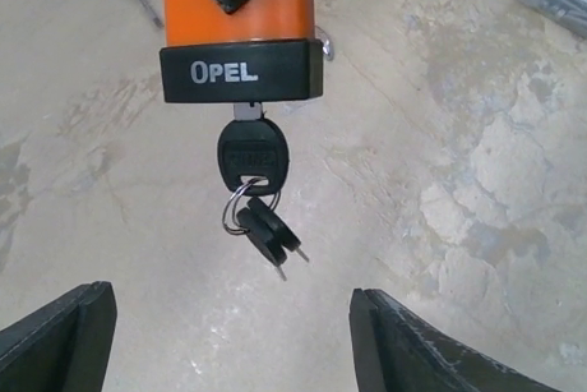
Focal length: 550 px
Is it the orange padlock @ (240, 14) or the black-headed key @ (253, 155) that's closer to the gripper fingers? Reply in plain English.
Measured against the orange padlock @ (240, 14) and the black-headed key @ (253, 155), the gripper tips sit closer to the black-headed key.

